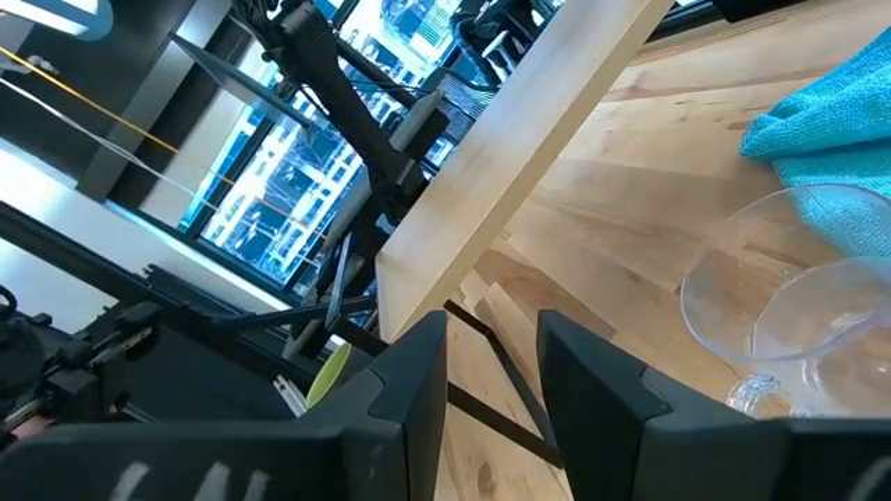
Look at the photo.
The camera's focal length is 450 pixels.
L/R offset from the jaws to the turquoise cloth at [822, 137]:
195 mm right.
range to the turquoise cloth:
250 mm.
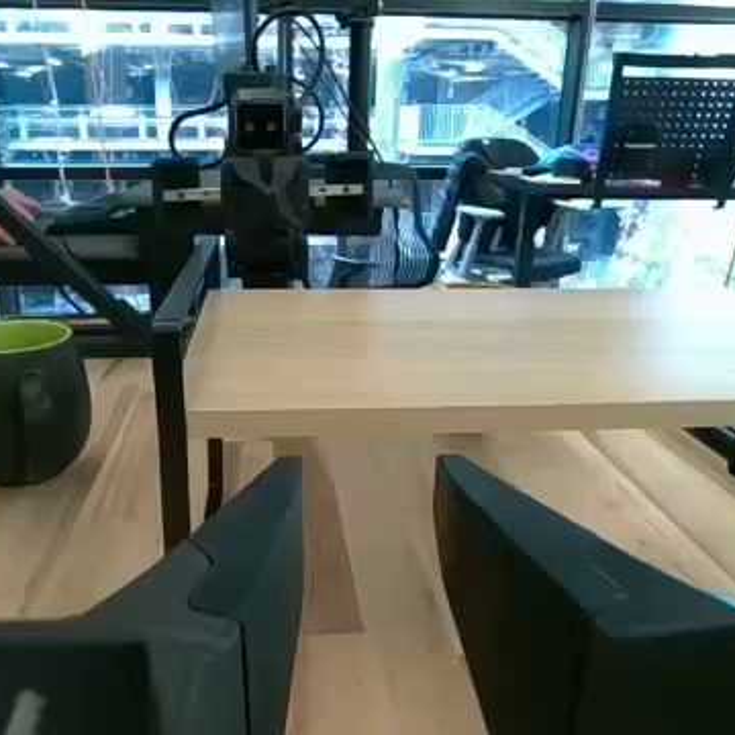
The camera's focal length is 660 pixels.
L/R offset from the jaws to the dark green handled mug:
213 mm left.
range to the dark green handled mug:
440 mm.
